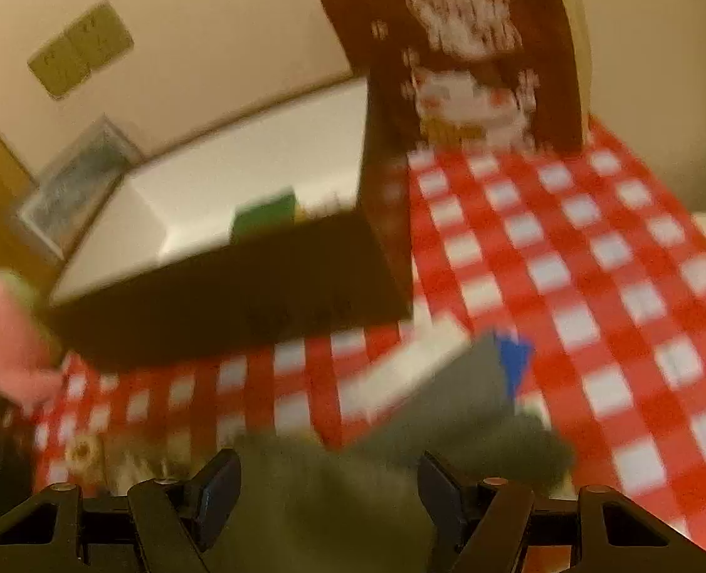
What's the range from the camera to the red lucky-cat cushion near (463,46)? roughly 38.0 cm
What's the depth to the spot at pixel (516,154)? roughly 44.5 cm
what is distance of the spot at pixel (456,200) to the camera roughly 43.1 cm
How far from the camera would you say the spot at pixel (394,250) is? roughly 33.3 cm
